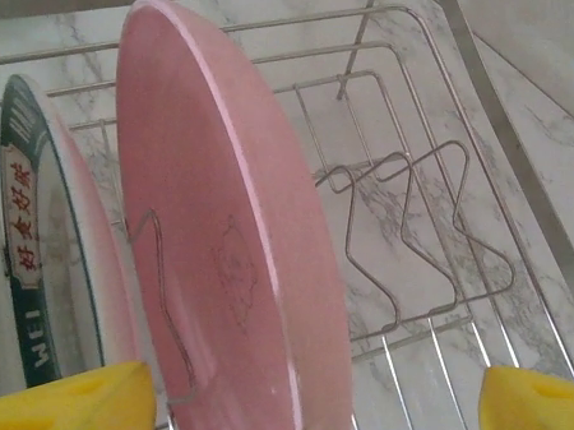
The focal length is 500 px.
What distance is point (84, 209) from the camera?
124mm

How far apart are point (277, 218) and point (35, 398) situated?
0.172ft

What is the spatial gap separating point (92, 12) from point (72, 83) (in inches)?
2.19

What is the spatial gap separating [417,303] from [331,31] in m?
0.205

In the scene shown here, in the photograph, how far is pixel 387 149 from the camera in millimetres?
348

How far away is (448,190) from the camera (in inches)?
13.64

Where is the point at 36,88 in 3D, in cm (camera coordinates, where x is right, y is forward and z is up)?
(-7.3, 14.9, 3.7)

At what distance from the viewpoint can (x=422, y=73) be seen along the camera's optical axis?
0.370 m

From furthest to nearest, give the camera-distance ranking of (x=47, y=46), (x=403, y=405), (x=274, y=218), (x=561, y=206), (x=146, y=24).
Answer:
(x=561, y=206)
(x=47, y=46)
(x=403, y=405)
(x=146, y=24)
(x=274, y=218)

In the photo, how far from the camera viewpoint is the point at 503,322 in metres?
0.322

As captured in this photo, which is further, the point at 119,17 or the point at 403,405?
the point at 119,17

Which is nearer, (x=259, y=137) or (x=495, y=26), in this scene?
(x=259, y=137)

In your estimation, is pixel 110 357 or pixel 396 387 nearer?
pixel 110 357

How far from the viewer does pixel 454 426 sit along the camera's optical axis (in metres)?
0.301

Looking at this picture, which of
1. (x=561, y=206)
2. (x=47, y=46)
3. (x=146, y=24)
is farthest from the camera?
(x=561, y=206)

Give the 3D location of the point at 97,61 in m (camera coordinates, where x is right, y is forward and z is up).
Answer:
(-0.124, 0.331, 0.100)

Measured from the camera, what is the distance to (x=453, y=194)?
0.343m

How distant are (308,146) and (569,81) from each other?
0.207 metres

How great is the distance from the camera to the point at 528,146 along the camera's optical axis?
1.207ft

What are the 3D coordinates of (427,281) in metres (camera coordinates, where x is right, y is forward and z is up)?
(0.092, 0.325, -0.043)

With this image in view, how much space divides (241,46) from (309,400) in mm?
294

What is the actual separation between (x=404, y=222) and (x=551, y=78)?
17.2cm

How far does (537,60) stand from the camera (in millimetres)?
368
